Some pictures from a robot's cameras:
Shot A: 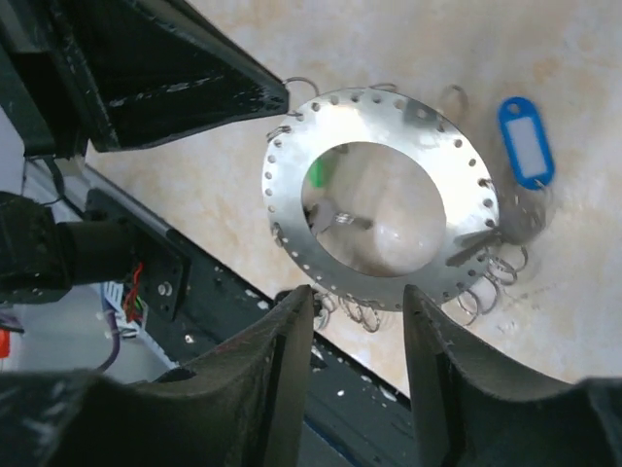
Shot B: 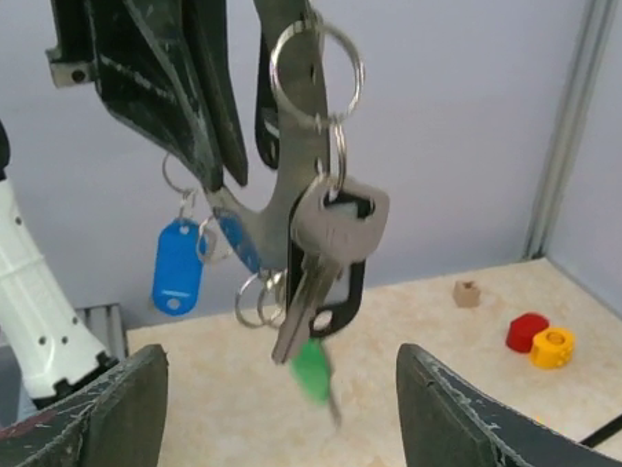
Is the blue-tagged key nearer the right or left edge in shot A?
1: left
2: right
2
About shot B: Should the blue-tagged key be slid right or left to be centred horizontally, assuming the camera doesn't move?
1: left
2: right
2
